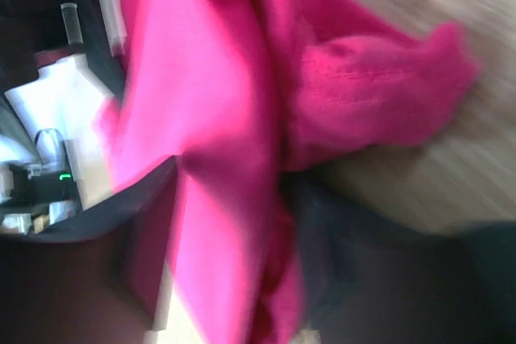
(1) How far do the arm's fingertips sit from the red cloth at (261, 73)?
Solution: approx. 0.060m
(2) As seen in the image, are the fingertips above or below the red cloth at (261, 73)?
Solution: below
